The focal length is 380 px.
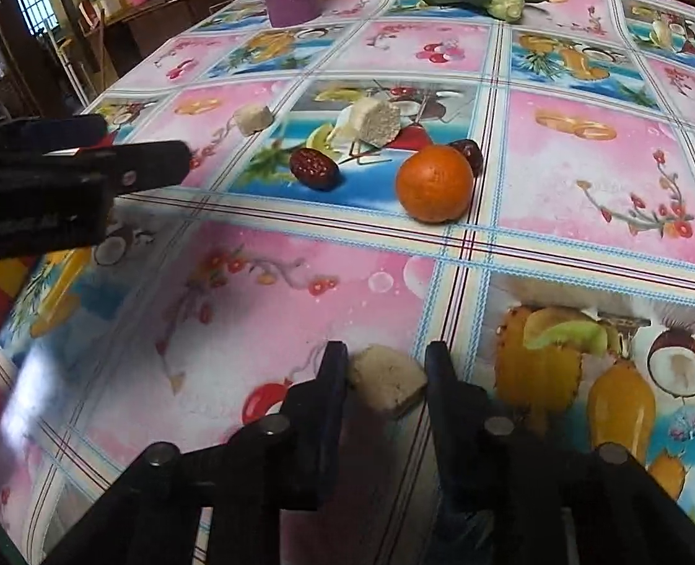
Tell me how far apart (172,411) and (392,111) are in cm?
17.8

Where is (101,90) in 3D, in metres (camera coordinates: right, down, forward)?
(-1.457, -1.058, 1.655)

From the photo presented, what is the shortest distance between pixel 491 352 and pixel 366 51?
0.907 feet

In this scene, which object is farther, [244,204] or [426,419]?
[244,204]

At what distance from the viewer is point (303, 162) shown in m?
0.180

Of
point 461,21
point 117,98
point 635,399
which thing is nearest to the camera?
point 635,399

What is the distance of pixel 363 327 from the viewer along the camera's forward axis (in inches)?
5.52

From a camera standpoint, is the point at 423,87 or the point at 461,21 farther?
the point at 461,21

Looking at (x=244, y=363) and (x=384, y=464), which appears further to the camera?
(x=244, y=363)

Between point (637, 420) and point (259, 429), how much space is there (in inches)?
4.74

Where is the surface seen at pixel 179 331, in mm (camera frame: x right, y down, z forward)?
(-73, 22, 154)

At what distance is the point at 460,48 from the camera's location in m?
0.264

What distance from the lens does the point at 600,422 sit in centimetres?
10.1

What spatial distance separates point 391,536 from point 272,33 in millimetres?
463

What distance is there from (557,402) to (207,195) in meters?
0.199

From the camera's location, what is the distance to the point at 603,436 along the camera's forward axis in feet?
0.322

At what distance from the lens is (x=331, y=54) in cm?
29.1

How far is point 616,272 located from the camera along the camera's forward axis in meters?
0.130

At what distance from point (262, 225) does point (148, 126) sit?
20.0cm

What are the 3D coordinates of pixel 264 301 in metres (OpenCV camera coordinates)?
(-0.034, 0.008, 0.155)

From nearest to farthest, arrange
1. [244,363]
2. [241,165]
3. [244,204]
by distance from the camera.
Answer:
[244,363]
[244,204]
[241,165]

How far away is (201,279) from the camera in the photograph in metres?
0.168

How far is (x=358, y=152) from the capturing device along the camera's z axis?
0.200 m
